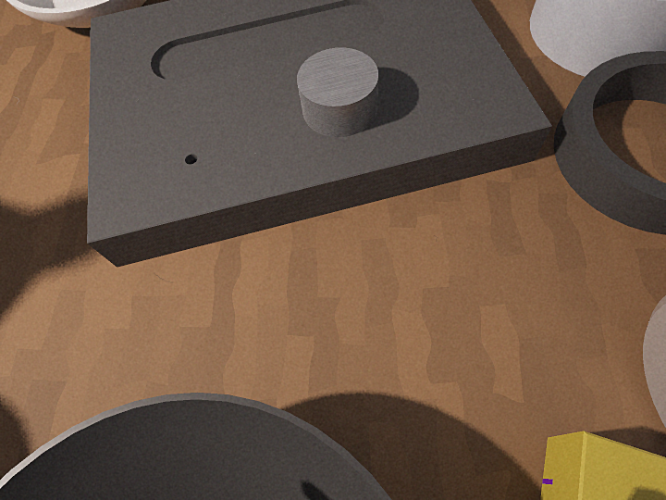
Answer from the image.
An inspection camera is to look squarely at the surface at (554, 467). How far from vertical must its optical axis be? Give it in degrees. 90 deg
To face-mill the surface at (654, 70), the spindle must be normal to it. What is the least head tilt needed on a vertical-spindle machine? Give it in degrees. 90 deg
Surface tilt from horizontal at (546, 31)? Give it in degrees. 90 deg
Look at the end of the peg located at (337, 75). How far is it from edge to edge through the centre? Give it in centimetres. 3.8 centimetres
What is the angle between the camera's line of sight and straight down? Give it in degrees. 27 deg
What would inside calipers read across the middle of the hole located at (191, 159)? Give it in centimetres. 0.6 centimetres
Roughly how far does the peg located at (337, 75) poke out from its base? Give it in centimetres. 2.0 centimetres
